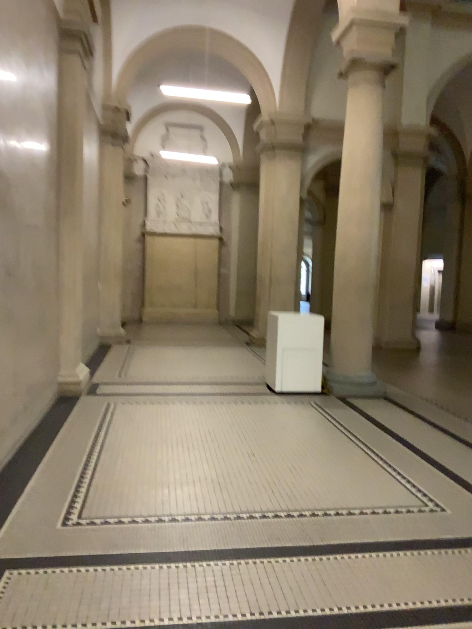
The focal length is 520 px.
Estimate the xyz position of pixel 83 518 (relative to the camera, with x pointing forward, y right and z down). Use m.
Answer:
(3.10, -0.91, 1.23)

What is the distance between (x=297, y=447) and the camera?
4.47 metres

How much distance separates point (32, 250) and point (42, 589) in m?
2.93

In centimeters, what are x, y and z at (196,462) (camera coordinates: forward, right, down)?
(406, -31, 116)

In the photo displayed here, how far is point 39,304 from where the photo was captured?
15.9 ft

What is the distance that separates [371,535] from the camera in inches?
118

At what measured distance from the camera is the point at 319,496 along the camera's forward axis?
3523 mm

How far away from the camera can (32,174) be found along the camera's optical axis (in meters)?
4.31

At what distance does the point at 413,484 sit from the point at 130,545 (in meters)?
2.09

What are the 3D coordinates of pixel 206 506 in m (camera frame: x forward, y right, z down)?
(3.31, -0.19, 1.23)

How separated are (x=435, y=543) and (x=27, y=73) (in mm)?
4279

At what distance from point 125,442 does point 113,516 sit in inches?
51.7

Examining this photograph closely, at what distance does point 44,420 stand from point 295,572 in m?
3.18

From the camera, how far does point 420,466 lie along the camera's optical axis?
4.11 m

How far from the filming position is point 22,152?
4.10 metres

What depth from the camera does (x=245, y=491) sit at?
3559 mm

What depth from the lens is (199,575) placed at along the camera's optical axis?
2.57 metres
